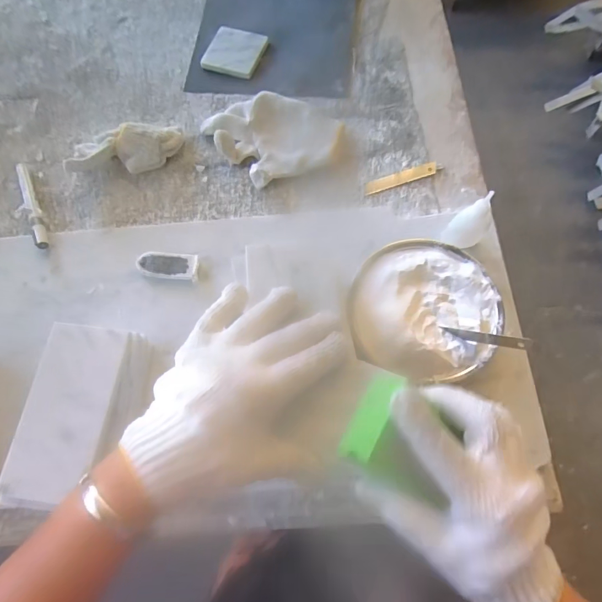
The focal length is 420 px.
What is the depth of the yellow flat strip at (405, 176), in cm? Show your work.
Opposite edges: (365, 189), (436, 166)
Physical span ≈ 9.4 cm
Span in the image = √((436 − 365)² + (189 − 166)²) = 75 px
Depth = focal length × physical span ÷ span in the image = 420 × 9.4 ÷ 75 = 52.6 cm
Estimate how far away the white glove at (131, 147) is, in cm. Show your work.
Opposite edges: (76, 146), (179, 150)
Physical span ≈ 12.9 cm
Span in the image = √((179 − 76)² + (150 − 146)²) = 103 px
Depth = focal length × physical span ÷ span in the image = 420 × 12.9 ÷ 103 = 52.6 cm
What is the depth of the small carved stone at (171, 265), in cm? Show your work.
Opposite edges: (136, 263), (198, 268)
Physical span ≈ 7.1 cm
Span in the image = √((198 − 136)² + (268 − 263)²) = 62 px
Depth = focal length × physical span ÷ span in the image = 420 × 7.1 ÷ 62 = 48.1 cm
